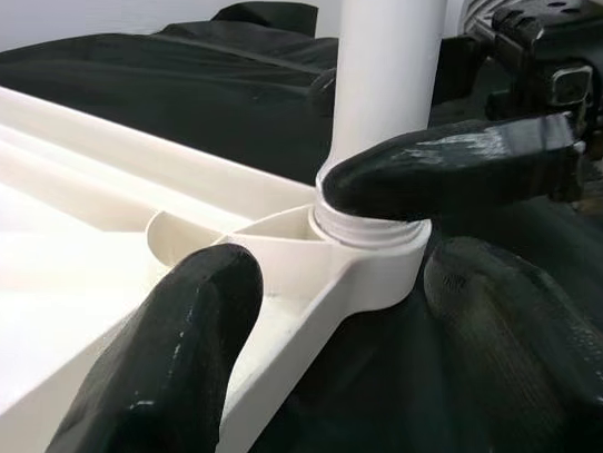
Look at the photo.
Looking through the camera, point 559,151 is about thirteen centimetres away.
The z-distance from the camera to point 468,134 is thirteen centimetres.
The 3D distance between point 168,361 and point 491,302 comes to five centimetres.
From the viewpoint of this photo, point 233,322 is eight centimetres away.
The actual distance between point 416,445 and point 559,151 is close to ten centimetres.
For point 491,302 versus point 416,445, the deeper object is point 416,445.
